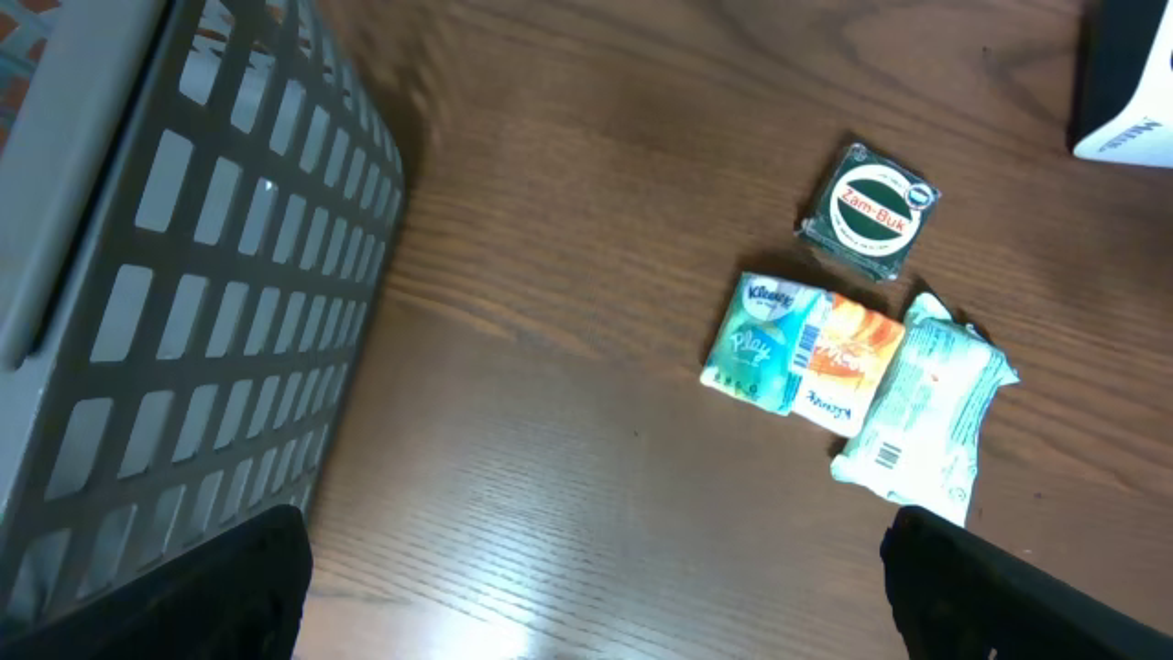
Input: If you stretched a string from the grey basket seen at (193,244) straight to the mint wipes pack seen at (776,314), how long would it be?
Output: 28.0 cm
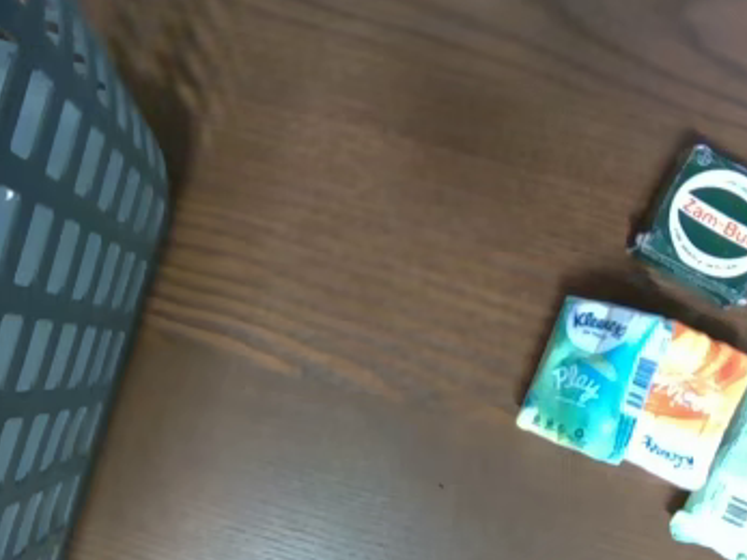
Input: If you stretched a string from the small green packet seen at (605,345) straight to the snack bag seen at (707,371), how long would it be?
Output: 5.6 cm
